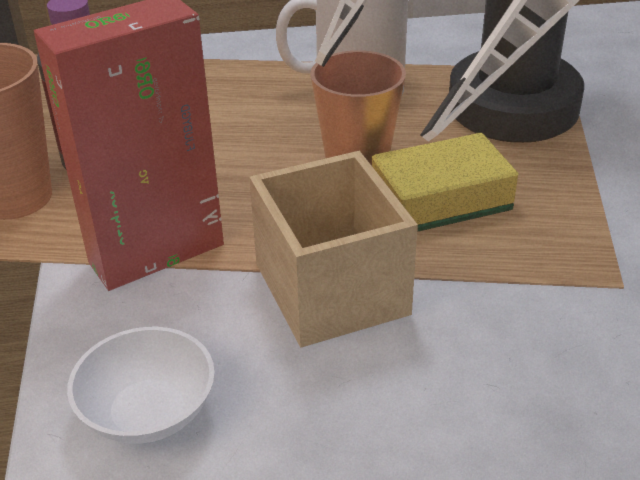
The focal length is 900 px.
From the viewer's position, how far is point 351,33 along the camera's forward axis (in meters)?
0.770

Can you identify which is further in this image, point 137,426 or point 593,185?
point 593,185

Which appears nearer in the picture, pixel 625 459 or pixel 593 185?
pixel 625 459

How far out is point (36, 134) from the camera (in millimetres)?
669

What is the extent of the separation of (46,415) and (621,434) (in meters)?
0.344

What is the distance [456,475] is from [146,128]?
0.286 m

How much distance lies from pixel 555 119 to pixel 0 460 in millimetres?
1315

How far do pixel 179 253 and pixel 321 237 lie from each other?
0.103 m

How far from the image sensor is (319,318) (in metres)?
0.575

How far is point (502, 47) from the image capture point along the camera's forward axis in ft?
2.441

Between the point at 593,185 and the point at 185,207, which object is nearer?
the point at 185,207

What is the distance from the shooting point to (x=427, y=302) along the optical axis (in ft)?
2.030

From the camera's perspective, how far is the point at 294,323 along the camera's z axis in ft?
1.914

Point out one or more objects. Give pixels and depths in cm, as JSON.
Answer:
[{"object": "cup", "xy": [361, 112], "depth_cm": 68.3}, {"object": "box", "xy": [135, 135], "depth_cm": 57.4}]

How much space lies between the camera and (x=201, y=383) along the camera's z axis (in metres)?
0.543

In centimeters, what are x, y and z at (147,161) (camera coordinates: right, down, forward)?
(-11.3, -5.2, 58.9)

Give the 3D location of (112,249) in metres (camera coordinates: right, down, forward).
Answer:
(-0.141, 0.006, 0.612)

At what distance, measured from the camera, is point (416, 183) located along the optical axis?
0.664 m
